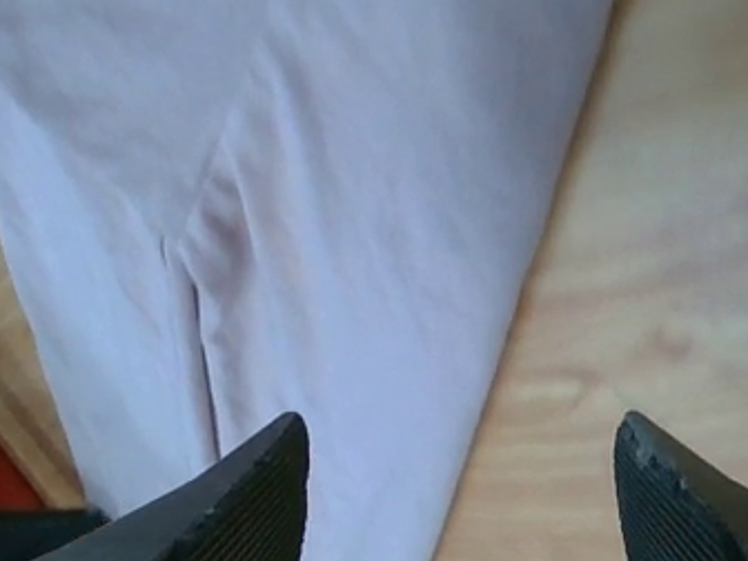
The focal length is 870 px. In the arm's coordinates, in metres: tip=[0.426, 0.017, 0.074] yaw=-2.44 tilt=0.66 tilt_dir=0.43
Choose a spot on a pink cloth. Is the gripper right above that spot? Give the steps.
Pink cloth: at (268, 36)
Spot straight below the gripper: (616, 281)
Offset right in the image ≈ -0.085 m
Offset up in the image ≈ 0.037 m
Image right, in the arm's axes = (cos(yaw), sin(yaw)) = (cos(-2.44), sin(-2.44)) = (-0.764, -0.645)
Image up, in the arm's axes = (-sin(yaw), cos(yaw)) = (0.645, -0.764)
Move = offset right * image right + offset up * image up = -0.085 * (-0.764, -0.645) + 0.037 * (0.645, -0.764) = (0.089, 0.027) m
Goal = tip + move = (0.426, 0.017) + (0.089, 0.027) = (0.515, 0.044) m
Length of the move = sqrt(0.089^2 + 0.027^2) = 0.093 m
Lined up (within 0.02 m)? 0.093 >= 0.02, so no
